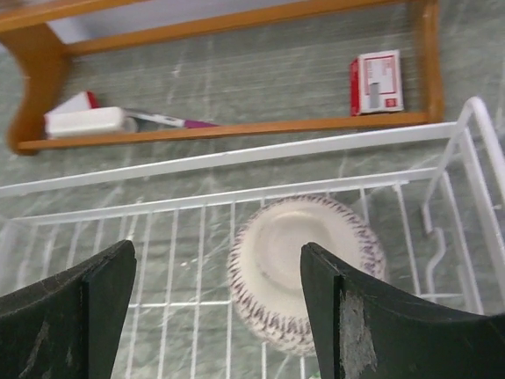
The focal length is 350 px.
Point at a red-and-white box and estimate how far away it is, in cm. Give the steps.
Position in the image: (377, 92)
Endpoints: (351, 84), (400, 80)
Apparent size = √((400 − 351)² + (84 − 80)²) = 49 px
Physical size ≈ 4.5 cm
Distance from the camera = focal length × physical size ÷ apparent size = 350 × 4.5 ÷ 49 = 32.1 cm
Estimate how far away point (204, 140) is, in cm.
39.2
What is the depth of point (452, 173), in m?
0.298
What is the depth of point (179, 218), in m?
0.358
